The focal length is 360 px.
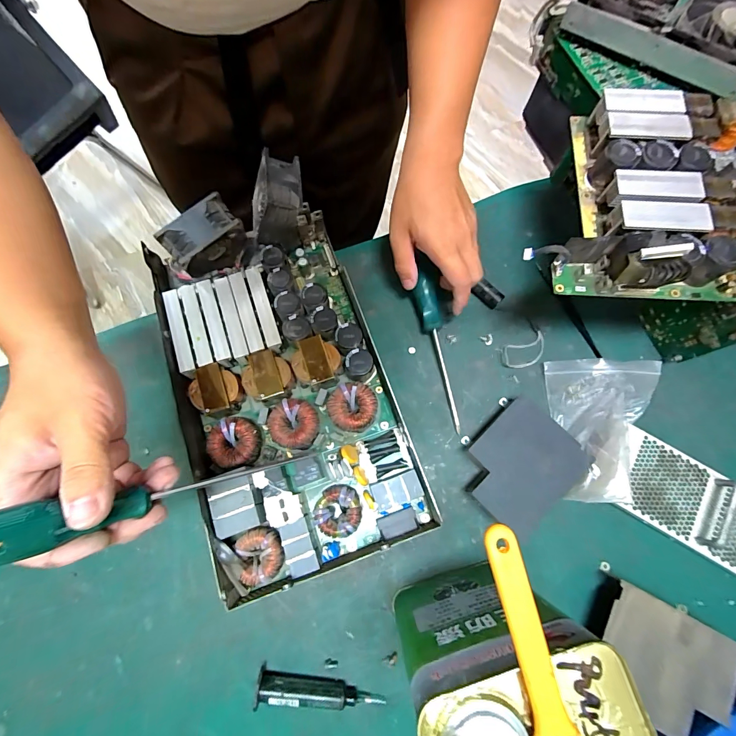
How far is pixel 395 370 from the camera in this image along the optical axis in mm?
419

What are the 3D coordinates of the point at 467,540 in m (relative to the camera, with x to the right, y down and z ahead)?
(0.103, 0.178, 0.375)

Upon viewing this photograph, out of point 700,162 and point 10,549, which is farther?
point 700,162

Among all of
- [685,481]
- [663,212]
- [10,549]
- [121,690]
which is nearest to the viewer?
[10,549]

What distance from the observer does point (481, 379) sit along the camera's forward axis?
1.362 ft

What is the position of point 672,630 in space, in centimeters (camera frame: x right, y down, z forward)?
(26.6, 22.9, 31.6)

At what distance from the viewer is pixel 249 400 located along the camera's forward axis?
0.397m

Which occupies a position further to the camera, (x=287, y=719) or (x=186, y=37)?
(x=186, y=37)

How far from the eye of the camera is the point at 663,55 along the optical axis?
14.27 inches

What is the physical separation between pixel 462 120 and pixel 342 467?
355 mm

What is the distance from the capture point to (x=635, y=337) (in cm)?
43.2

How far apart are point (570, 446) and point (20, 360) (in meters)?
0.444

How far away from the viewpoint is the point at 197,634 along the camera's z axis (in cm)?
34.8

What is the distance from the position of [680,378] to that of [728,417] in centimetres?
6.1

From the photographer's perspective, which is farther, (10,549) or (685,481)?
(685,481)

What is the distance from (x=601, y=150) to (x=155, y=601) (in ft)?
1.973

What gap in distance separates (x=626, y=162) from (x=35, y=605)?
68.5 centimetres

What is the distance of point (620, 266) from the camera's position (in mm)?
289

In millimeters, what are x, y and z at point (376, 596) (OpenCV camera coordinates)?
(8, 226, 358)

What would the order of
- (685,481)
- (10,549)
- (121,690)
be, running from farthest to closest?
(685,481), (121,690), (10,549)

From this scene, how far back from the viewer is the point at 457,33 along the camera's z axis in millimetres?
308

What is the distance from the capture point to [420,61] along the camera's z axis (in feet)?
1.085

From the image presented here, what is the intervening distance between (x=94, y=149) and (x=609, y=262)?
1.769 meters
